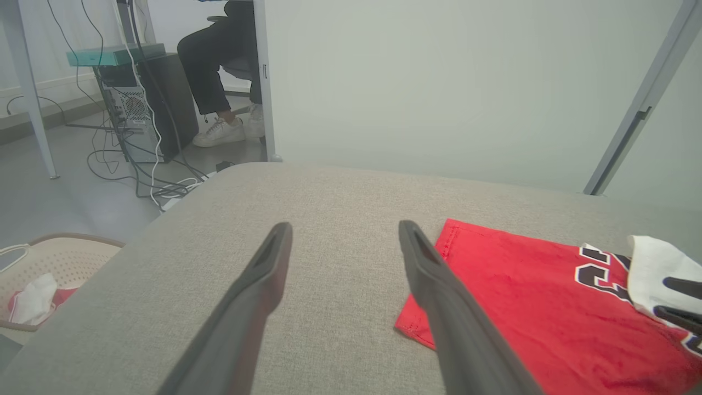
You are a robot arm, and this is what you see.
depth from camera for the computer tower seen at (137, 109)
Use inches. 46 inches.
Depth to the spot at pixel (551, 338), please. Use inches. 9 inches.
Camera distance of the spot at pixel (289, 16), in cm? 66 centimetres.
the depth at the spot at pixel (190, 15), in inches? 99 inches.
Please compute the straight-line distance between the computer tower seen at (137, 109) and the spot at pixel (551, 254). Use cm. 154 centimetres.
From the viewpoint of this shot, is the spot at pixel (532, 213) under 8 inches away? Nope.
